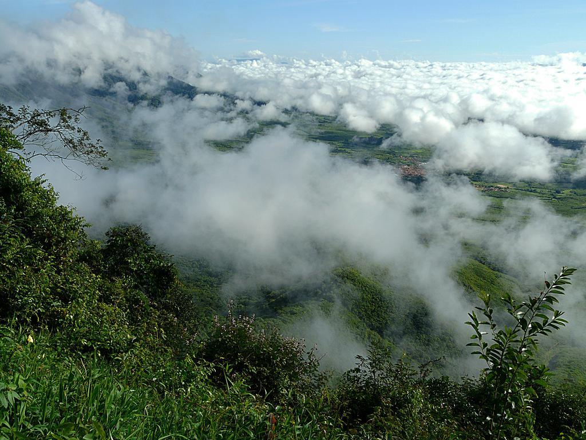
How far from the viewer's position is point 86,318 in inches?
409

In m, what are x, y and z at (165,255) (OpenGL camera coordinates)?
(-7.43, -2.09, -21.62)

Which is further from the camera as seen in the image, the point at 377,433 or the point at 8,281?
the point at 8,281

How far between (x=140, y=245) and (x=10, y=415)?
58.3 feet

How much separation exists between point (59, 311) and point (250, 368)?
684 centimetres

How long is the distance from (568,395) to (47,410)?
32.5 m

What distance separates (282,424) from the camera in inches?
168

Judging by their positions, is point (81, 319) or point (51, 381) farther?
point (81, 319)

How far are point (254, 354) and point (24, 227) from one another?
10064 millimetres

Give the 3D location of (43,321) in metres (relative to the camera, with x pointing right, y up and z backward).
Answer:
(-6.38, -2.58, -9.47)

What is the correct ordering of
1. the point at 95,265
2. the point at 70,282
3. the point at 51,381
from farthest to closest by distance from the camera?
the point at 95,265 → the point at 70,282 → the point at 51,381

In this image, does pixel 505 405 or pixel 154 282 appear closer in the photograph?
pixel 505 405

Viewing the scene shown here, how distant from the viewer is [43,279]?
10586 millimetres

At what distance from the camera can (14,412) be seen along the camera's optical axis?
3217 mm

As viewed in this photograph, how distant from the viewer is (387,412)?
11.7 metres

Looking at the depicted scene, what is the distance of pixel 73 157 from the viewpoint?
55.1 feet

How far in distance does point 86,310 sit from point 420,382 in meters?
15.0

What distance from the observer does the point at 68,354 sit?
7.35 m

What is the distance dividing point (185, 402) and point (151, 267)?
52.2 ft

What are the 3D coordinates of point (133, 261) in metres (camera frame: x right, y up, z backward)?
(-8.18, -2.12, -18.97)

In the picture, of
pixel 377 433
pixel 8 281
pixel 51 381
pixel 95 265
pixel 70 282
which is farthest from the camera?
pixel 95 265

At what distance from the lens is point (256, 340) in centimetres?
1731

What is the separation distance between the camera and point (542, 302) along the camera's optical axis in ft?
14.0
